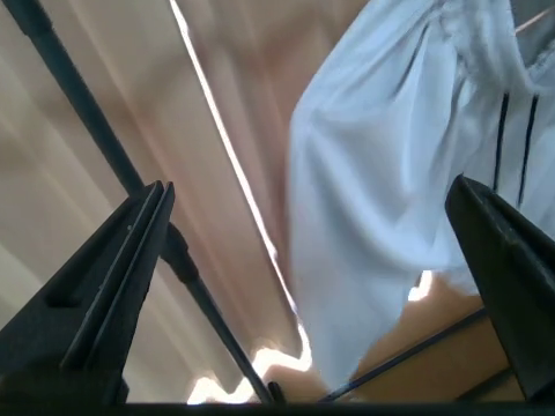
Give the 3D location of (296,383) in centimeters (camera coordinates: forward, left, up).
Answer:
(110.8, -5.7, -52.2)

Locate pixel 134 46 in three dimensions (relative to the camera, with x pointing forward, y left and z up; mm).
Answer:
(518, 197, 223)

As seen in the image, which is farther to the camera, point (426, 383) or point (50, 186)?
point (426, 383)

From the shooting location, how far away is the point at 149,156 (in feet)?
2.08

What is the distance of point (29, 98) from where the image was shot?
0.49 meters

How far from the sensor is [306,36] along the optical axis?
592mm

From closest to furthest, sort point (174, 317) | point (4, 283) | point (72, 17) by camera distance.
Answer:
point (72, 17)
point (4, 283)
point (174, 317)

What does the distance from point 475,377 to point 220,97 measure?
981 millimetres

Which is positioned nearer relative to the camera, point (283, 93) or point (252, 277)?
point (283, 93)

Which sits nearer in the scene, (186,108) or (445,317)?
(186,108)

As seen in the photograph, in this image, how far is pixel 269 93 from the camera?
0.64m

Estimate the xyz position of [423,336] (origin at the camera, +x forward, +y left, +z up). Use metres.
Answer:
(1.097, -0.433, -0.382)

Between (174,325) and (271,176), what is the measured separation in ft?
1.43

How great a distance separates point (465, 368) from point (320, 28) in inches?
37.64

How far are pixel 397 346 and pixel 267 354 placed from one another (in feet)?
1.26

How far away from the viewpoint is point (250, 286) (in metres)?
0.90

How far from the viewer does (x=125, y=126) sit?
58.6cm

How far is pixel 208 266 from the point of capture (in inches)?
32.61

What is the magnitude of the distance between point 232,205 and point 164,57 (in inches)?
11.58

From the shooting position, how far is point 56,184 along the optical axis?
584 millimetres

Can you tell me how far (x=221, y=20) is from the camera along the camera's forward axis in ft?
1.73

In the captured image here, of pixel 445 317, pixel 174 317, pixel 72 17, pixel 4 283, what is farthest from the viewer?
pixel 445 317

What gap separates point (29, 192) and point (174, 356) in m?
0.58
